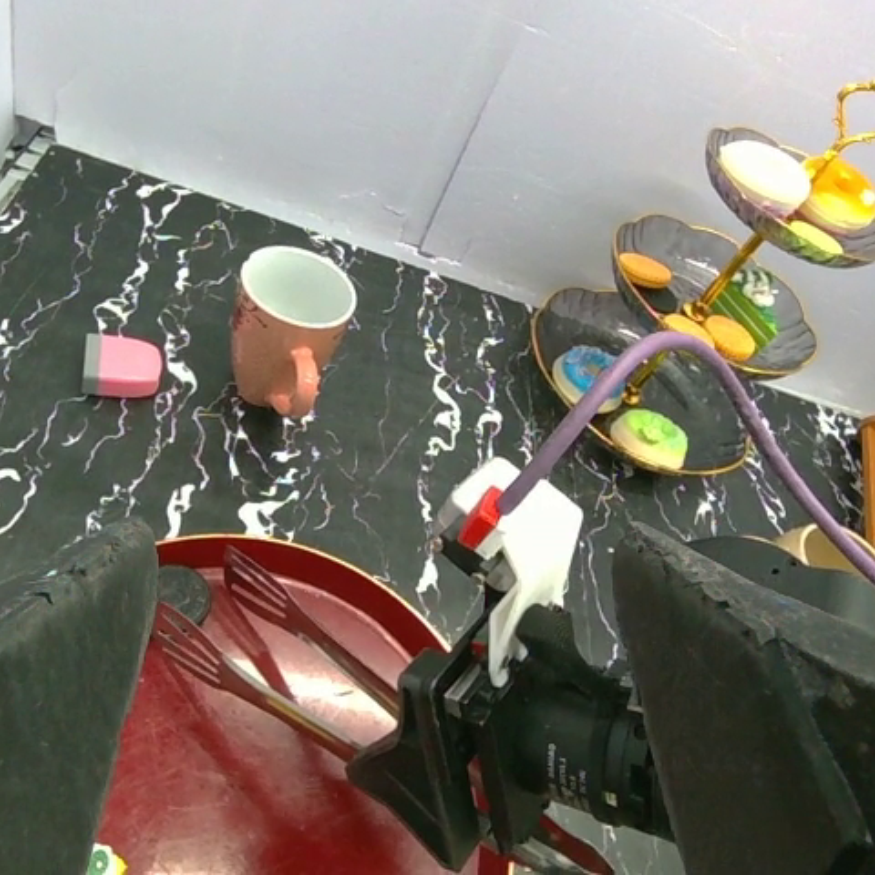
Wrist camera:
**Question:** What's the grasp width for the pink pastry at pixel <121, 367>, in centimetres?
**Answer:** 5

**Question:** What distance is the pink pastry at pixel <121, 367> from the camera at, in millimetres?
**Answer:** 551

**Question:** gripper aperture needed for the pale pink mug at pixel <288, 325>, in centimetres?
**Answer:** 8

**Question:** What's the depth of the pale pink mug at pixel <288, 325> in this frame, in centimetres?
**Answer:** 52

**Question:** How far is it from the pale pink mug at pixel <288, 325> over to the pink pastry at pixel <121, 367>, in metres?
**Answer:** 0.13

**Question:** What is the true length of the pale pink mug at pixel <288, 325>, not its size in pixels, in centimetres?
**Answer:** 12

